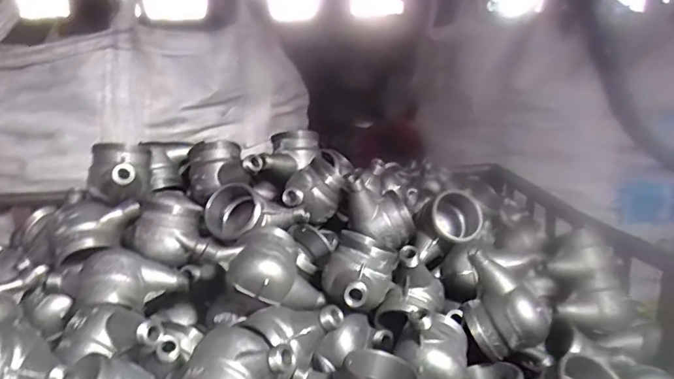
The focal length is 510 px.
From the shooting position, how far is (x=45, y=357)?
19.75 inches

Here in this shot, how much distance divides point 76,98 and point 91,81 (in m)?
0.05

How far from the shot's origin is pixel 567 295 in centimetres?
76.4

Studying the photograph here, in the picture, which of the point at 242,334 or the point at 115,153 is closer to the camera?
the point at 242,334

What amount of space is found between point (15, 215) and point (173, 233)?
2.465ft

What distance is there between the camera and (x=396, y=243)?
2.349 ft

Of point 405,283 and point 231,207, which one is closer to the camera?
point 405,283

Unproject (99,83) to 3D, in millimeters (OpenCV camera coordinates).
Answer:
(-533, -238, 1153)

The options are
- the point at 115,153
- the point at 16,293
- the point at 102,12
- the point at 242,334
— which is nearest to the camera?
the point at 242,334

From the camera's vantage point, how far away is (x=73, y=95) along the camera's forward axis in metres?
1.15

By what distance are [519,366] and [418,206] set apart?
11.24 inches

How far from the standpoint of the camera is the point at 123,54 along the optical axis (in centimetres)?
115.3

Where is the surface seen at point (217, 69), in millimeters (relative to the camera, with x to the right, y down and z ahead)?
(-281, -283, 1214)

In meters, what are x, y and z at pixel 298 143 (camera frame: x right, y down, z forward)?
(-0.059, -0.070, 0.781)

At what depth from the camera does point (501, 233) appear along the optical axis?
34.77 inches

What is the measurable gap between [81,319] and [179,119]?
0.73 meters

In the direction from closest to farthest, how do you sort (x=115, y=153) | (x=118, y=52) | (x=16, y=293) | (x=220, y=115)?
(x=16, y=293) < (x=115, y=153) < (x=118, y=52) < (x=220, y=115)

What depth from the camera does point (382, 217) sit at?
70.7 cm

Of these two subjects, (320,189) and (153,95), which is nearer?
(320,189)

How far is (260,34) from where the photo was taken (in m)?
1.25

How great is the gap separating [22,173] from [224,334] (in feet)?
3.07

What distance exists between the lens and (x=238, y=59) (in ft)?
3.99

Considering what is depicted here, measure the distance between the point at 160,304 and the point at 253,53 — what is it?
0.73 m
